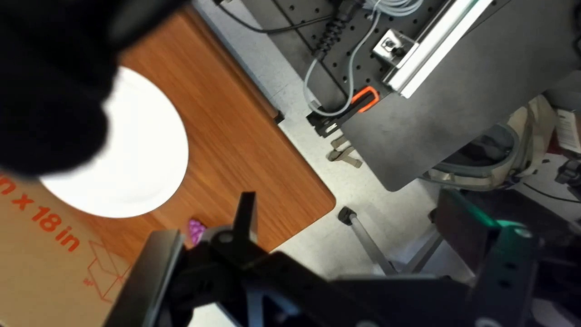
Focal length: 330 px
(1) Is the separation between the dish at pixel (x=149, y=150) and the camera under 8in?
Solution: no
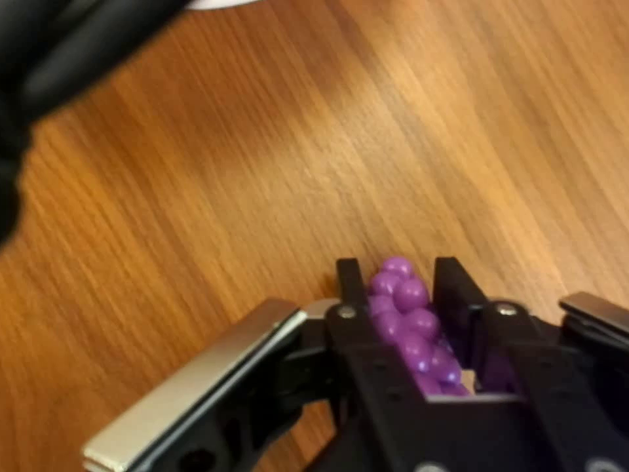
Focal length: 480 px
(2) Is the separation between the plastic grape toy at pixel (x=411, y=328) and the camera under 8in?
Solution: yes
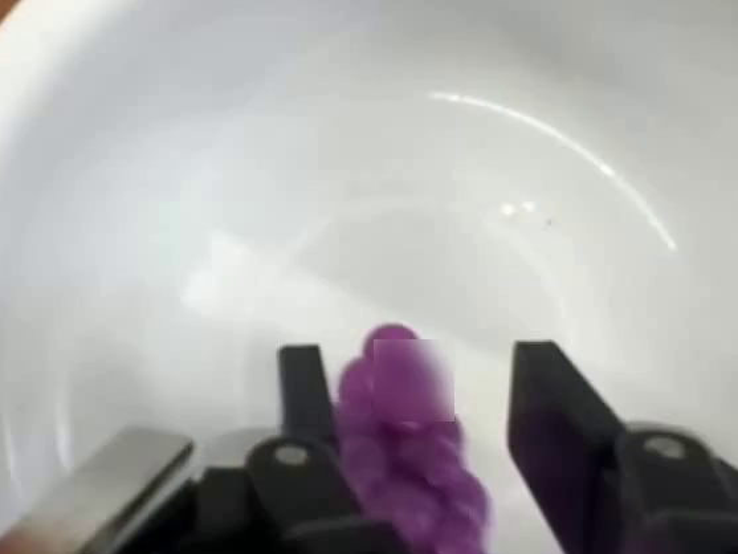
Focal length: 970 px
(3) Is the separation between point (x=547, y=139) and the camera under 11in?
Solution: yes
